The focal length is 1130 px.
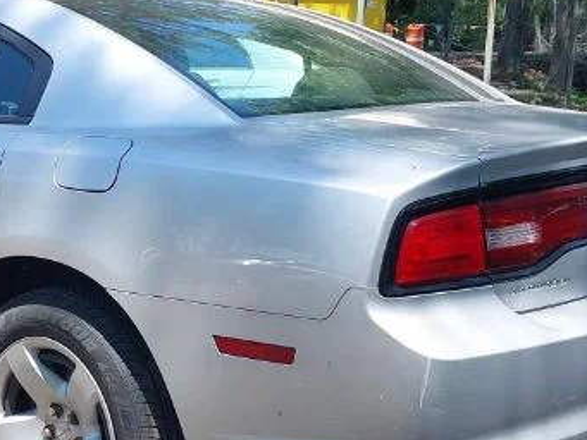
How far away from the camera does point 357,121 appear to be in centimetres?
309

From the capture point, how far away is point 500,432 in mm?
2560

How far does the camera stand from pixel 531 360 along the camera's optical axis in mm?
2589

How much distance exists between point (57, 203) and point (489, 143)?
3.59ft

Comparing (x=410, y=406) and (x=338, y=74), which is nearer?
(x=410, y=406)

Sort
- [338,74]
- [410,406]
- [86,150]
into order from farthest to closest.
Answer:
[338,74] → [86,150] → [410,406]

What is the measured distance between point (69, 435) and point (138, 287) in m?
0.53

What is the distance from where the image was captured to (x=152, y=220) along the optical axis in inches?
108

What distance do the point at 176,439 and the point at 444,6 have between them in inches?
1509

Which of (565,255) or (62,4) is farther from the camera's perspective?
(62,4)

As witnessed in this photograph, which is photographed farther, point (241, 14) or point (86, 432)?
point (241, 14)

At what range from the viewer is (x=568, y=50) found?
13.2 meters

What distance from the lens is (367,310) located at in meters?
2.47

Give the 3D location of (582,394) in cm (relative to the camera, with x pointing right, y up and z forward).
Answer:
(66, -41, 274)

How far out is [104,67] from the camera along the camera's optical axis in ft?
10.2

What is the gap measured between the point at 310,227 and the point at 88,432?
899 mm

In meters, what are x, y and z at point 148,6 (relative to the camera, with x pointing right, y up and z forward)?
(-0.47, 0.69, 3.64)

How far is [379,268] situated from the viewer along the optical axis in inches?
97.6

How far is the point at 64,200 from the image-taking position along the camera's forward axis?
9.54ft

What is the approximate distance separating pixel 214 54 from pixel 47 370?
41.1 inches

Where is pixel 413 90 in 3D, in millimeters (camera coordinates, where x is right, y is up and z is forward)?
(380, 417, 3743)

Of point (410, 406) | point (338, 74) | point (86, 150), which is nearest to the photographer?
point (410, 406)

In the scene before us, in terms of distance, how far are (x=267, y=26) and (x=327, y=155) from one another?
1.21m
